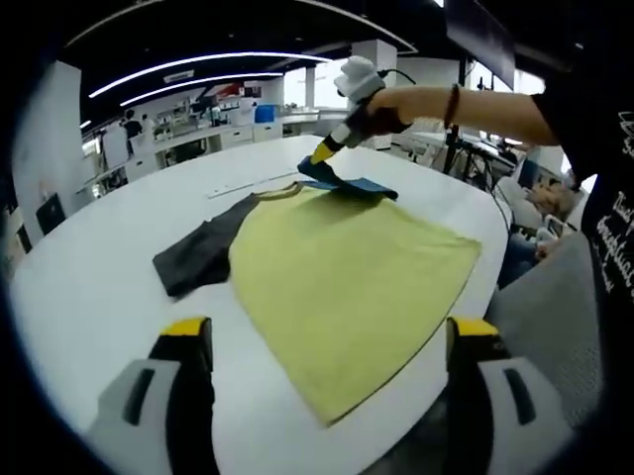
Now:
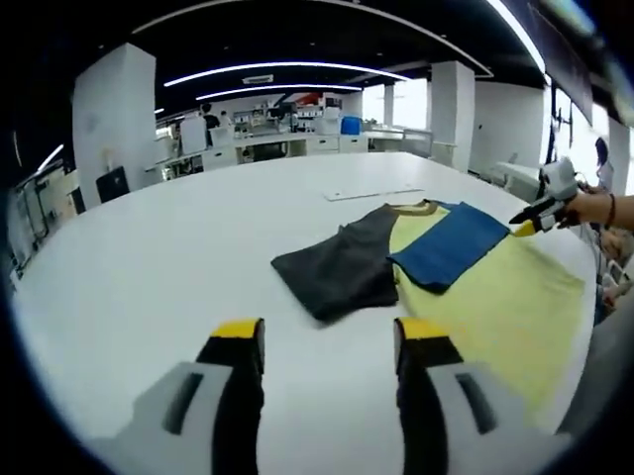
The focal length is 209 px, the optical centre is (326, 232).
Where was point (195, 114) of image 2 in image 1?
[117, 123]
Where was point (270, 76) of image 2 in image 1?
[191, 72]
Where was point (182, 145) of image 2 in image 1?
[106, 160]
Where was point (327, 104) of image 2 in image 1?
[245, 94]
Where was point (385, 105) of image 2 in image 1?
[307, 87]
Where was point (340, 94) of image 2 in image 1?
[261, 81]
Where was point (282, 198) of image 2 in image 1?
[173, 203]
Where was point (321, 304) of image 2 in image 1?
[172, 286]
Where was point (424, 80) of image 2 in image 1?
[346, 60]
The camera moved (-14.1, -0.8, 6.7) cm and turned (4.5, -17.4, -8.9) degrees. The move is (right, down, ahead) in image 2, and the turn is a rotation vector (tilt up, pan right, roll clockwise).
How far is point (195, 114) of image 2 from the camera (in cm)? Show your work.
Match in image 1: (117, 123)
Lens distortion: too large to triangulate
Depth by eye ≈ 164.2 cm
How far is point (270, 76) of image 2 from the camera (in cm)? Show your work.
Match in image 1: (191, 72)
Lens distortion: too large to triangulate
Depth by eye ≈ 484.8 cm
